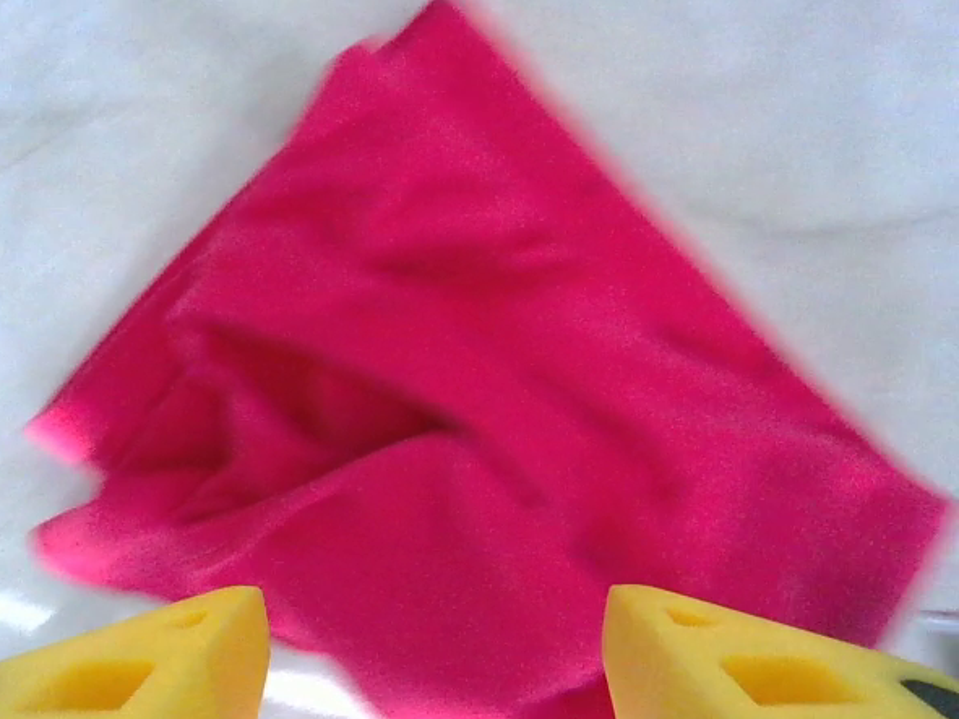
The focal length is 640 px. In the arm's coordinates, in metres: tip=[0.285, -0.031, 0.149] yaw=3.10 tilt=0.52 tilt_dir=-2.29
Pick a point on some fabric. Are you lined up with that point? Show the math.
Fabric: at (404, 473)
Going straight down, the gripper lands at: (322, 485)
Gap right in the image ≈ 0.023 m
Gap up in the image ≈ 0.003 m
Image right, in the arm's axes = (cos(yaw), sin(yaw)) = (cos(3.10), sin(3.10)) = (-0.999, 0.042)
Image up, in the arm's axes = (-sin(yaw), cos(yaw)) = (-0.042, -0.999)
Move = gap right · image right + gap up · image up = 0.023 · (-0.999, 0.042) + 0.003 · (-0.042, -0.999) = (-0.023, -0.002) m
Goal = tip + move = (0.285, -0.031) + (-0.023, -0.002) = (0.262, -0.033) m
Distance to move = √((-0.023)² + (-0.002)²) = 0.023 m
Lined up (within 0.02 m)? 0.023 ≥ 0.02, so no
